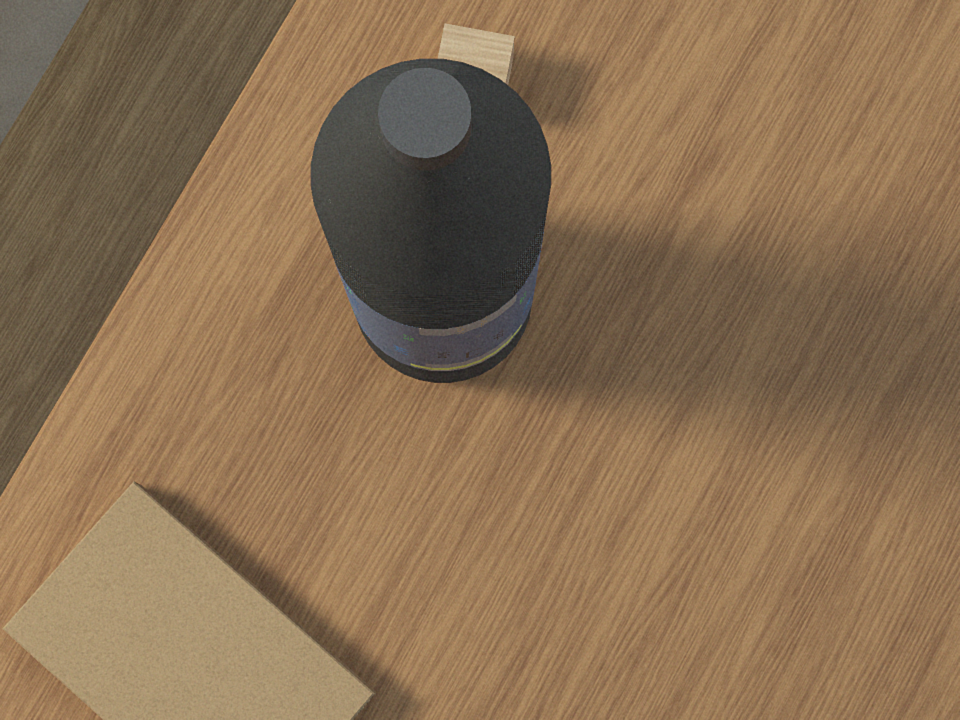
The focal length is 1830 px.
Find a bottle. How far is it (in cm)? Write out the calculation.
Position in the image: (434, 213)
Edges: (333, 257), (550, 177)
Apparent size = √((550 - 333)² + (257 - 177)²) = 231 px
True size ≈ 8.6 cm
Depth = focal length × true size / apparent size = 1830 × 8.6 / 231 = 68.1 cm
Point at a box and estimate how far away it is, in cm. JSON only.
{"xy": [175, 630], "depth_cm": 84.9}
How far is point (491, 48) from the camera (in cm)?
87.8
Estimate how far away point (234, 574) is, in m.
0.853
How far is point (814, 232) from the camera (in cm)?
90.0
